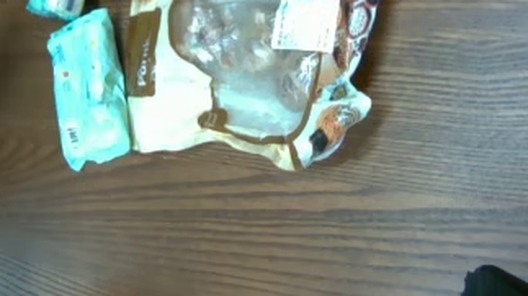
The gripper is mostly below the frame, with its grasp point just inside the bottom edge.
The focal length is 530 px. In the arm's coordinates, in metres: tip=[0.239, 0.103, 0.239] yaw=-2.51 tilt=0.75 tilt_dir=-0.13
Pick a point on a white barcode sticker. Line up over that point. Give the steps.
White barcode sticker: pixel (308, 10)
Going straight down, the gripper lands at: (459, 181)
Gap right in the image ≈ -0.079 m
Gap up in the image ≈ 0.102 m
Image right, in the arm's axes = (cos(yaw), sin(yaw)) = (cos(-2.51), sin(-2.51)) = (-0.807, -0.590)
Image up, in the arm's axes = (-sin(yaw), cos(yaw)) = (0.590, -0.807)
Move = gap right * image right + gap up * image up = -0.079 * (-0.807, -0.590) + 0.102 * (0.590, -0.807) = (0.124, -0.036) m
Goal = tip + move = (0.239, 0.103) + (0.124, -0.036) = (0.363, 0.067) m
Distance to move = sqrt(0.124^2 + (-0.036)^2) = 0.129 m
Lined up already (within 0.02 m)? 0.129 >= 0.02, so no
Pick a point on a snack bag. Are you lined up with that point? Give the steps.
Snack bag: pixel (246, 38)
Going straight down, the gripper lands at: (459, 181)
Gap right in the image ≈ -0.128 m
Gap up in the image ≈ 0.091 m
Image right, in the arm's axes = (cos(yaw), sin(yaw)) = (cos(-2.51), sin(-2.51)) = (-0.807, -0.590)
Image up, in the arm's axes = (-sin(yaw), cos(yaw)) = (0.590, -0.807)
Move = gap right * image right + gap up * image up = -0.128 * (-0.807, -0.590) + 0.091 * (0.590, -0.807) = (0.157, 0.002) m
Goal = tip + move = (0.239, 0.103) + (0.157, 0.002) = (0.396, 0.105) m
Distance to move = sqrt(0.157^2 + 0.002^2) = 0.157 m
Lined up (within 0.02 m)? 0.157 >= 0.02, so no
